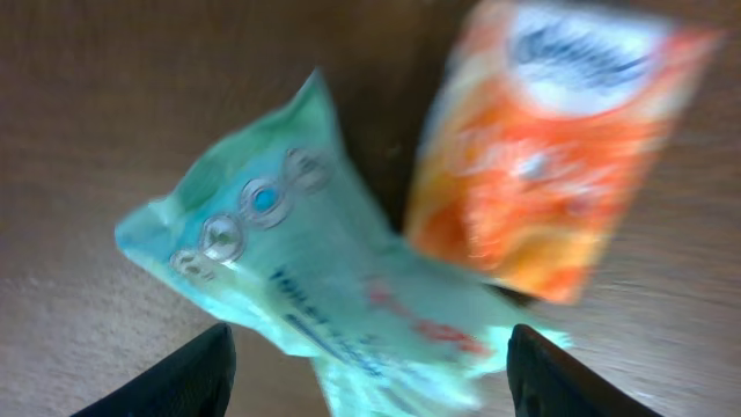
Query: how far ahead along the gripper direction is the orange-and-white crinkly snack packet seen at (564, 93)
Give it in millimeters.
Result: 27 millimeters
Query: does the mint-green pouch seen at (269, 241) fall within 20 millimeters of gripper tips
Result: no
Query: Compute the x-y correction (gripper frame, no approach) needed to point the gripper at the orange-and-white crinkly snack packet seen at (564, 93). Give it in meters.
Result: 0.05 meters to the right, 0.06 meters up
